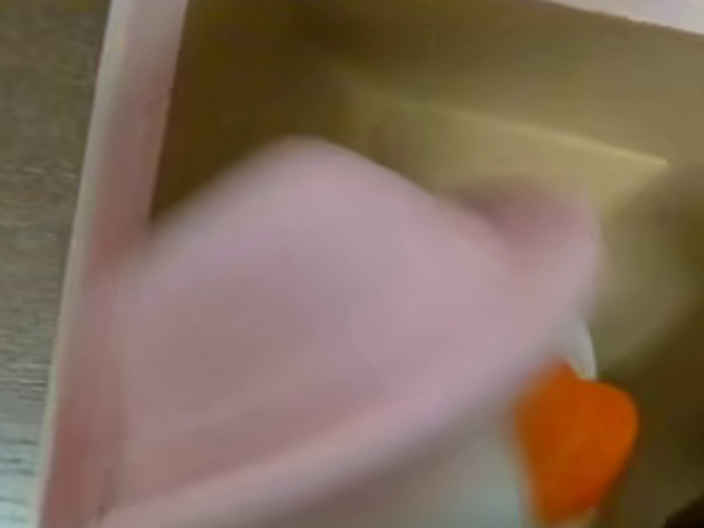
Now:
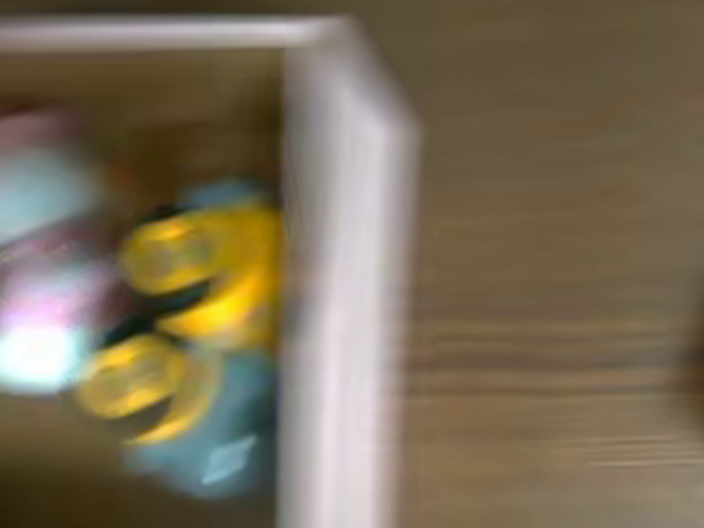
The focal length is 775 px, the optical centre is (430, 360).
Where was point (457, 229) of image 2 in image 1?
out of view
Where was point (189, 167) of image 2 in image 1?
out of view
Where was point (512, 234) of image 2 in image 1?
out of view
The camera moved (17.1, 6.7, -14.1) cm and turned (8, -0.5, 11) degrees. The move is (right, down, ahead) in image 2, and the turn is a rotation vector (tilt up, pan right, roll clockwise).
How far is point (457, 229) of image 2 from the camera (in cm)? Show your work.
Same point in image 1: out of view, so can't triangulate
Depth by eye: about 29.5 cm
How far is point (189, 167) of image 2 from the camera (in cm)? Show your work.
Same point in image 1: out of view, so can't triangulate
Depth by eye: about 30.9 cm
